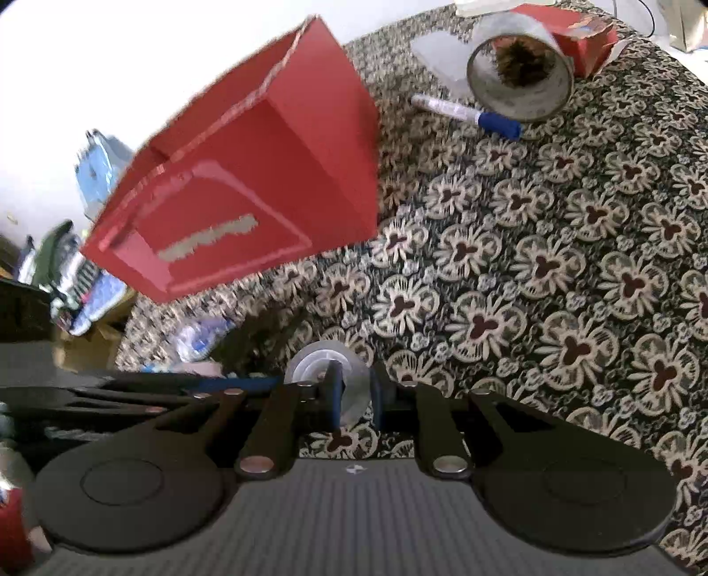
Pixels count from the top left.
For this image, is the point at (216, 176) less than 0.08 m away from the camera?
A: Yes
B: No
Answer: B
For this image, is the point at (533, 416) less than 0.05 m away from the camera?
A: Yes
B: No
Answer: B
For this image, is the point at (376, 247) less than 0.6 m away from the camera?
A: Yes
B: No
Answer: A
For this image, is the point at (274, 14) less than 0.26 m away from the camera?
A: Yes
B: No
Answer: B
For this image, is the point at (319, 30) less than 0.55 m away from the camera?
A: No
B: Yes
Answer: B
